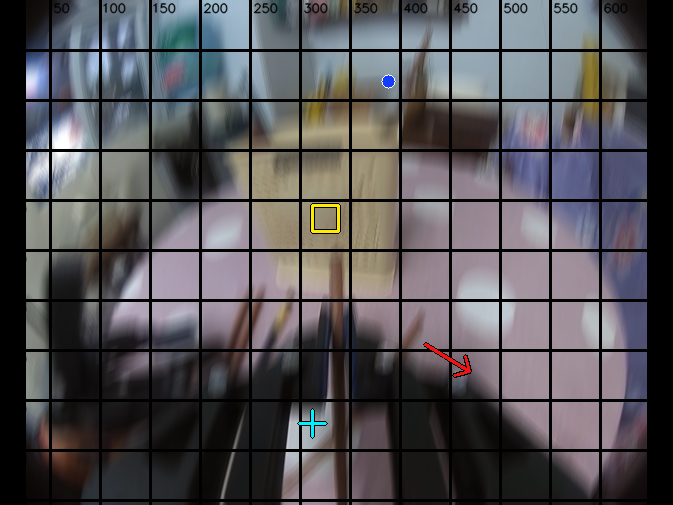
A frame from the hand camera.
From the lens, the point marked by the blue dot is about 35.5 inches away.
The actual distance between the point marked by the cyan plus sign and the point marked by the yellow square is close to 6.6 inches.
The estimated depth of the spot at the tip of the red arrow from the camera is 6.3 inches.
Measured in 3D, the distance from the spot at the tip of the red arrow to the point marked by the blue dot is 46.5 inches.
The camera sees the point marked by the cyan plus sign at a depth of 5.9 inches.
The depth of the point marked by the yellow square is 7.7 inches.
